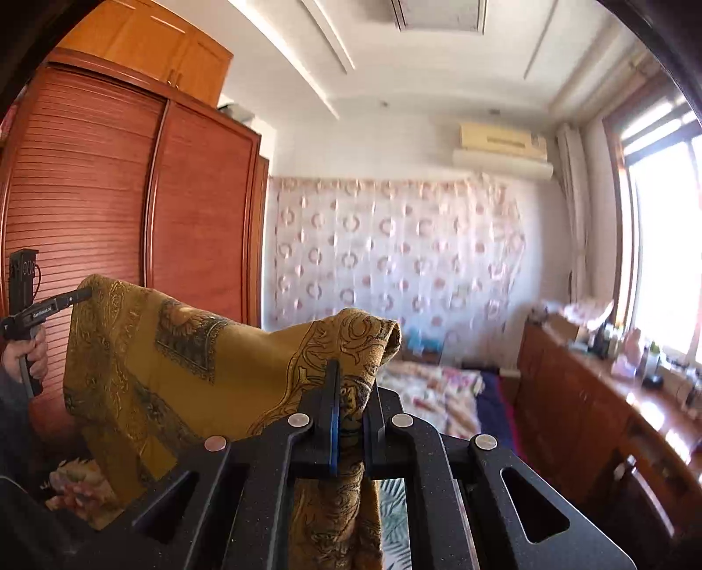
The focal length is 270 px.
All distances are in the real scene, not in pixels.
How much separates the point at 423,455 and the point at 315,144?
2.658 m

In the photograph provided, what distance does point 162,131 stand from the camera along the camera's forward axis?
2.545ft

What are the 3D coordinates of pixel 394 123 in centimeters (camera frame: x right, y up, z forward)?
(38.2, 158.1, 208.1)

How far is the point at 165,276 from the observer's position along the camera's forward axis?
0.989 m

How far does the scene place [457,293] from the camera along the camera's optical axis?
216.4cm

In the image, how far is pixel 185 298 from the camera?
3.708ft

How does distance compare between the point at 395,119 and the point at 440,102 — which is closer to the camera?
the point at 440,102

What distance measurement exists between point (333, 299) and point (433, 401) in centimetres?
140.5

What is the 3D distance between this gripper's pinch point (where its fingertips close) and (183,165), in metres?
1.303

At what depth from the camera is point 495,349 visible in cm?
215.3

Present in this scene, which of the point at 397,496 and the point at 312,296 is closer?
the point at 397,496

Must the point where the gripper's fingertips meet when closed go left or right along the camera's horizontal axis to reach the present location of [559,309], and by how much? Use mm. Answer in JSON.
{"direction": "right", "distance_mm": 1477}

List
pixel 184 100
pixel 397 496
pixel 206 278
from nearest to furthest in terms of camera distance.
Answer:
1. pixel 397 496
2. pixel 184 100
3. pixel 206 278

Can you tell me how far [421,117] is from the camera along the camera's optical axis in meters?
2.024

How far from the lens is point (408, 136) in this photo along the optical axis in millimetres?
2071

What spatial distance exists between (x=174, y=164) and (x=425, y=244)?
1.881 m

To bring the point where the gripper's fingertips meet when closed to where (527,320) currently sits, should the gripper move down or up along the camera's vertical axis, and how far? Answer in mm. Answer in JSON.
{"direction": "down", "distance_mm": 127}

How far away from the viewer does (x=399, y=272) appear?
7.381ft

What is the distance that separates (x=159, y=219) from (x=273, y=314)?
1.706m

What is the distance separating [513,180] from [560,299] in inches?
42.81

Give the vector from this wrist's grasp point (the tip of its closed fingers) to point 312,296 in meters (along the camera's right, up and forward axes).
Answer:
(-0.356, 0.060, 2.301)

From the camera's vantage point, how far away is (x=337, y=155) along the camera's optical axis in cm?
221.6

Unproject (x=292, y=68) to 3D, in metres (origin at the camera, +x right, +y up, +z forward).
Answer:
(-0.456, 1.782, 1.505)

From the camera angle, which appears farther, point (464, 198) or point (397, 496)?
point (464, 198)

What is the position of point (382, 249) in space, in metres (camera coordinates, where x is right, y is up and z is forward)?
(0.258, 0.414, 2.249)

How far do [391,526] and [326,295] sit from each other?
2118 millimetres

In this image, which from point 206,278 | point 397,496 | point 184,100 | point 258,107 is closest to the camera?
point 397,496
